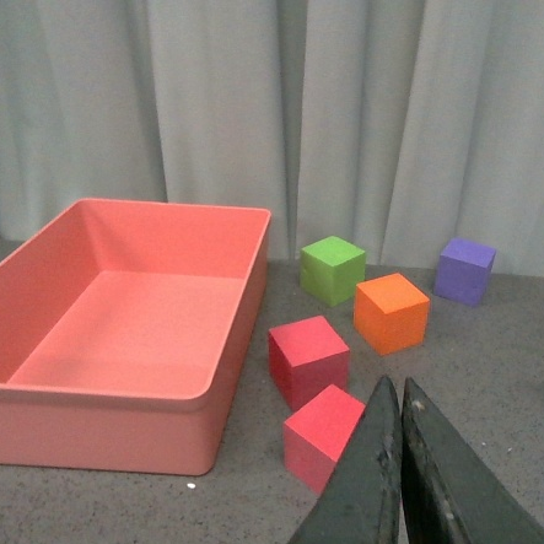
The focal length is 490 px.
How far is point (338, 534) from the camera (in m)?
0.060
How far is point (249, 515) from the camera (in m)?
0.376
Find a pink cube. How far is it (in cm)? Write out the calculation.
Location: (316, 432)
Endpoints: (294, 475), (338, 388)
Span in pixels = sqrt((338 - 294)^2 + (475 - 388)^2) = 97 px
Physical span ≈ 7.9 cm
Distance from the camera = focal length * physical span / span in pixels = 490 * 7.9 / 97 = 39.9 cm
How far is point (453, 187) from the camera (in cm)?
64.2
